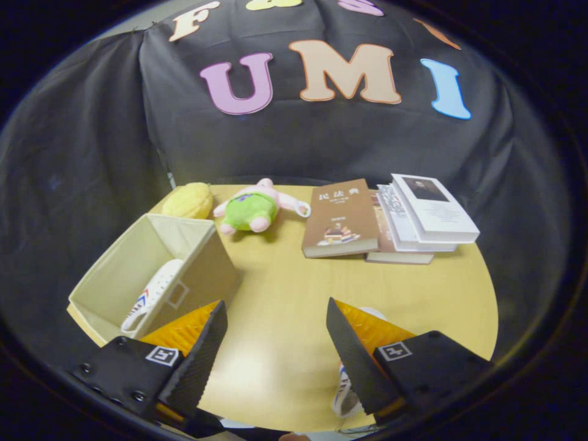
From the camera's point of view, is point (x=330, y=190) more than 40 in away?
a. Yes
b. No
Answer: b.
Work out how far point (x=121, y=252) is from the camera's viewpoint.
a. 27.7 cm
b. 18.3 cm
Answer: a.
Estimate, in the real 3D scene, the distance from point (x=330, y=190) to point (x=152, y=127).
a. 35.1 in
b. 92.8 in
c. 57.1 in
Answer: a.
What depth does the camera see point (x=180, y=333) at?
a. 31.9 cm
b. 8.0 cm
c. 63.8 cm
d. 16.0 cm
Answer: b.
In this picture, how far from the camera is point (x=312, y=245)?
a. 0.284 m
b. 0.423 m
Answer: b.
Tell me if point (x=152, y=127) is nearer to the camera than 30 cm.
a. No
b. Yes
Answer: a.
